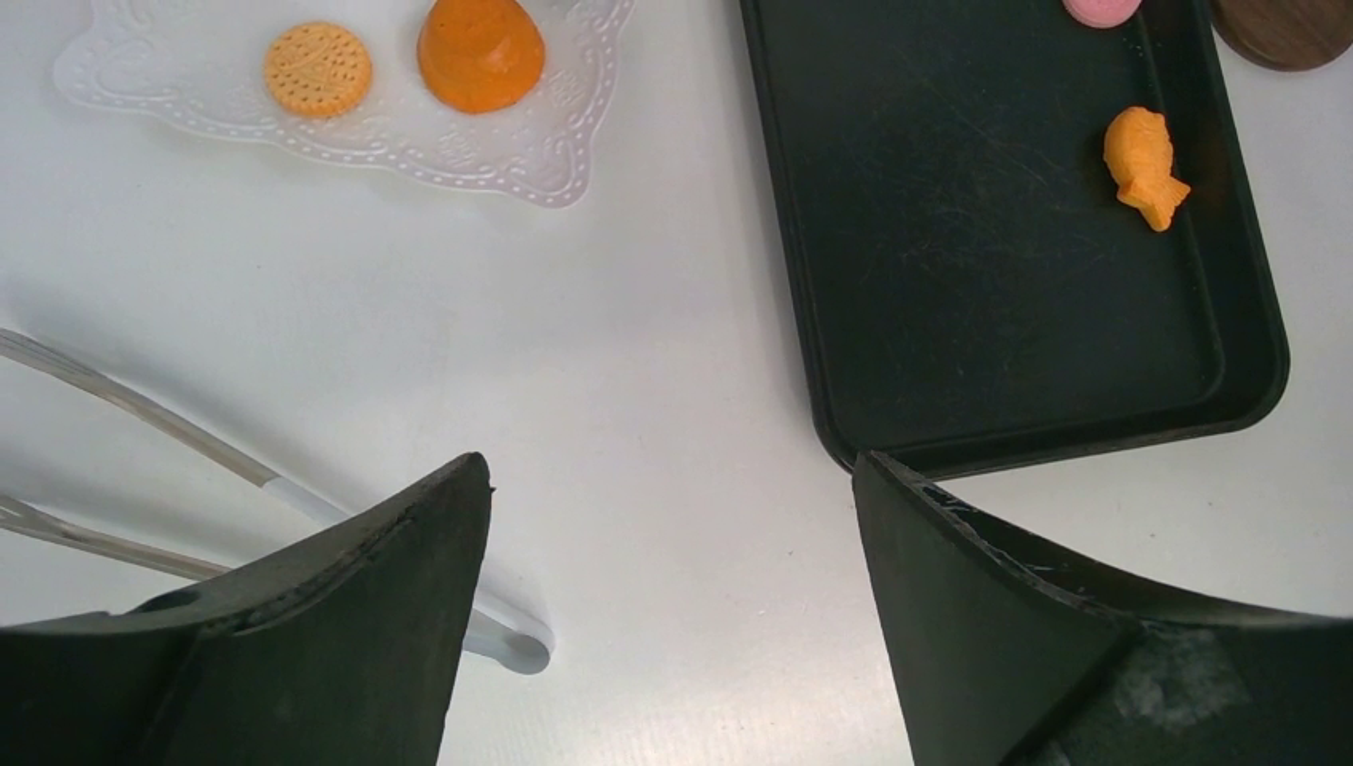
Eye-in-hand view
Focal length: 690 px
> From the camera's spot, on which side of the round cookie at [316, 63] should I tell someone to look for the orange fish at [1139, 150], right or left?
right
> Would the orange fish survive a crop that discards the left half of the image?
yes
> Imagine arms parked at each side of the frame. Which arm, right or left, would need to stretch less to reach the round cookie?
left
